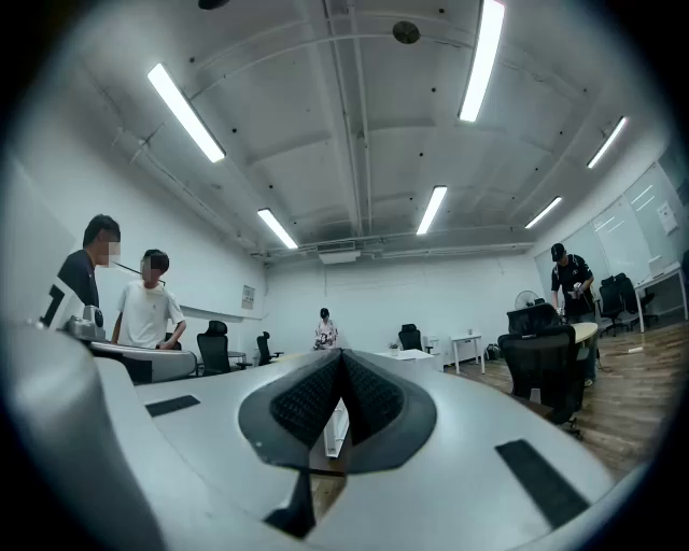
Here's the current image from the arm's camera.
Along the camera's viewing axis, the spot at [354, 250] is 382.3cm out.
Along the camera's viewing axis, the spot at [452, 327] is 348.1cm out.
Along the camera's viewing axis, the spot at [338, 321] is 408.6cm out.
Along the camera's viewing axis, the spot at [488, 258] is 377.4cm out.
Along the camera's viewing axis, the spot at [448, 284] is 382.2cm out.
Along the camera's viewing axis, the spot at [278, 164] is 221.2cm out.
